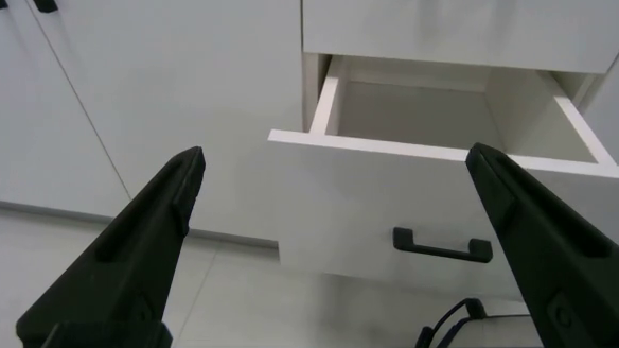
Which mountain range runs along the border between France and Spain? The Pyrenees run along the border between France and Spain.
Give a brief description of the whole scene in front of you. A white cabinet stands on a pale tiled floor, with its lower drawer pulled open and empty inside. The drawer has a black handle on its front, and two dark gripper fingers reach in from the sides. Some dark cable-like pieces are visible near the bottom edge.
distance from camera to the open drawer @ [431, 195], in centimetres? About 33.7 cm
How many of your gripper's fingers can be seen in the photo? Two fingers.
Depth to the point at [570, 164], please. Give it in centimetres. About 28.9 cm
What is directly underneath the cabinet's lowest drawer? The pale floor.
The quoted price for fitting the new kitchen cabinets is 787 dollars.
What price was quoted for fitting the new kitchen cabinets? The quoted price was 787 dollars.
